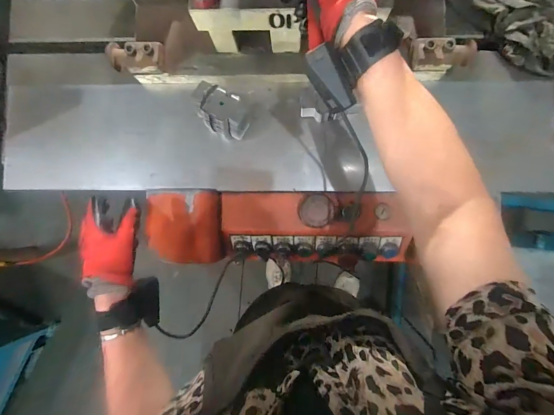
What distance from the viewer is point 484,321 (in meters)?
0.221

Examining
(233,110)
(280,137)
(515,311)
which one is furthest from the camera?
(280,137)

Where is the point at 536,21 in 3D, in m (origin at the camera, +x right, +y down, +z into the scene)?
(0.425, -0.305, 0.511)

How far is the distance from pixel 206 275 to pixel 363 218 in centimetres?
96.1

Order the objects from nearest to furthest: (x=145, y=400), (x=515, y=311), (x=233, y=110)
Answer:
(x=515, y=311) → (x=145, y=400) → (x=233, y=110)

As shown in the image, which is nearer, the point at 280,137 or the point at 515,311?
the point at 515,311

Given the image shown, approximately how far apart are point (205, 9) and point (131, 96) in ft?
0.749

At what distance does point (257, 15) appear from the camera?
0.470m

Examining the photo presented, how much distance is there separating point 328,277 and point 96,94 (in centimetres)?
107.8

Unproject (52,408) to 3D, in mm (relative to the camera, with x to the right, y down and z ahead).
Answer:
(-1089, 973, 1513)

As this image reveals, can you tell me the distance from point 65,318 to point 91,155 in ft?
4.149

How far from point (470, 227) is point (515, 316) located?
0.262ft

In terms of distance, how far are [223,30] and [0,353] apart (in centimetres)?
156.9

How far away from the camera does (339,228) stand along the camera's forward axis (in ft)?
1.865

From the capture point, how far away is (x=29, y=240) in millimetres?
1599

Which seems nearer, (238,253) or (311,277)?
(238,253)

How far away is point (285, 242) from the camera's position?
0.585 metres

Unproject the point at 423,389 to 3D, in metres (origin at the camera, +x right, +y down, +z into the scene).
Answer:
(0.110, 0.137, 0.235)

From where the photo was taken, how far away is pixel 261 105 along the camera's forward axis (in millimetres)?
568

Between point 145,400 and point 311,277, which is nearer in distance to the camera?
point 145,400

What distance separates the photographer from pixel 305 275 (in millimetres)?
1391

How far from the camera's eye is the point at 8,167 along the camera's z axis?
1.928 feet

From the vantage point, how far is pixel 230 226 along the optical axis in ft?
1.896
